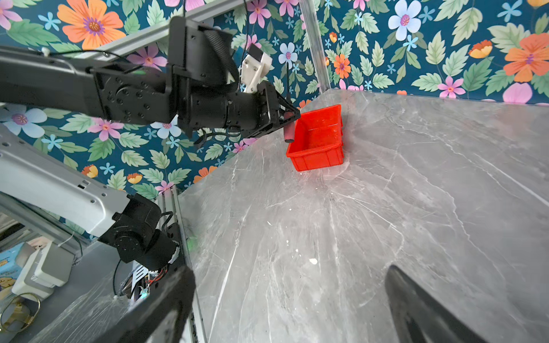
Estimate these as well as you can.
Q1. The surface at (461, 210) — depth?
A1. Approximately 28.6 centimeters

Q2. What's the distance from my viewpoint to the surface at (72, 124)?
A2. Approximately 50.5 centimeters

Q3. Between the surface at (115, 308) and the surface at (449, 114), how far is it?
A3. Approximately 81.2 centimeters

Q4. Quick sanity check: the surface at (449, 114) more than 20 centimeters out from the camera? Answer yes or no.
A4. Yes

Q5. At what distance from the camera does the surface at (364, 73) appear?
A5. Approximately 67.3 centimeters

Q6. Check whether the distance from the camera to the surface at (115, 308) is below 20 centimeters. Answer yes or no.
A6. No

